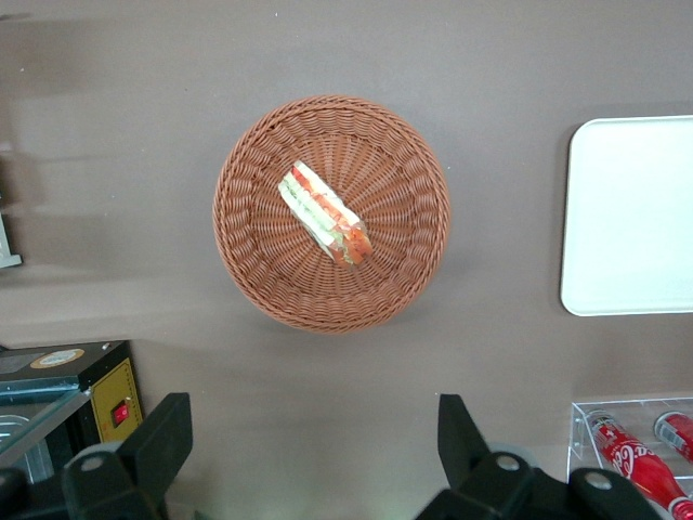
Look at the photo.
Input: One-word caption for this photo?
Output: Lunch
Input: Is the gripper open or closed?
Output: Open
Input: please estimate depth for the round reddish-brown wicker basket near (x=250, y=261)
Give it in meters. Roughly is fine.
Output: 0.56
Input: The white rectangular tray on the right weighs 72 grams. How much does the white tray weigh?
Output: 72 grams
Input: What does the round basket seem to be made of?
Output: Woven wicker
